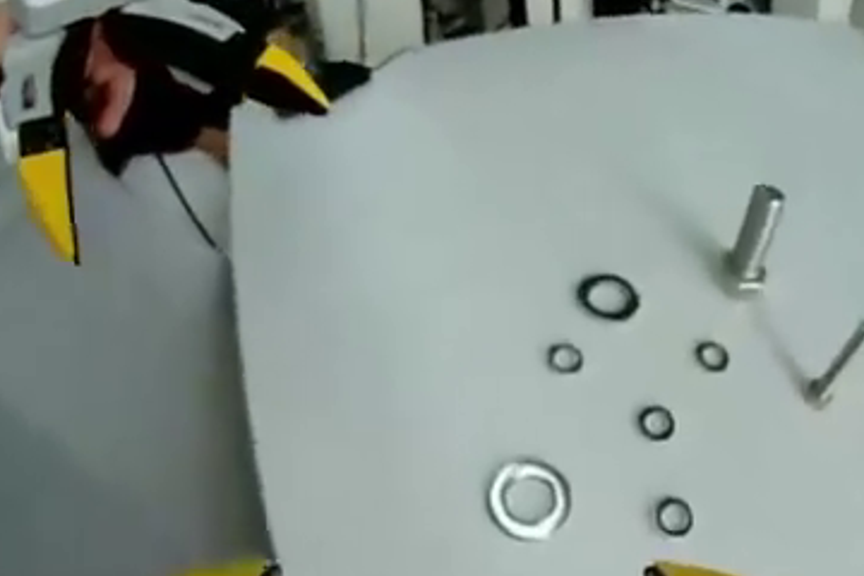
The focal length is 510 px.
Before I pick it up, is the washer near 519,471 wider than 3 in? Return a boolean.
false
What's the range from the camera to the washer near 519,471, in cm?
I'd estimate 21.3 cm.
